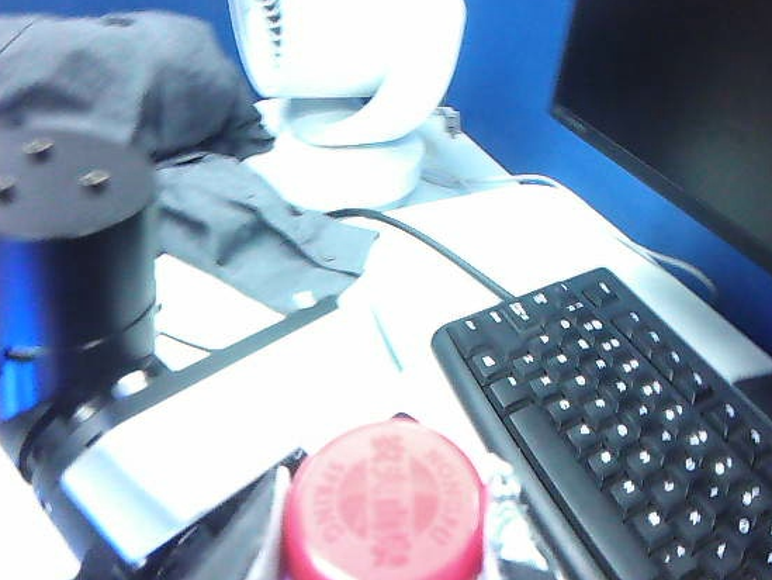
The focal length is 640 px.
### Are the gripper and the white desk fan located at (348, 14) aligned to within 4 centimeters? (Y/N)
N

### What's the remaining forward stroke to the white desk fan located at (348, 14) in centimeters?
43.1 centimeters

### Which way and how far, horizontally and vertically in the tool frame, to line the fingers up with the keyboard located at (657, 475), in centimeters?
11.4 centimeters to the right, 19.2 centimeters down

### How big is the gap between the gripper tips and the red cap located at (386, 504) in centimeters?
0.6 centimeters

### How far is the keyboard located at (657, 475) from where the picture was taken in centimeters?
32.9 centimeters

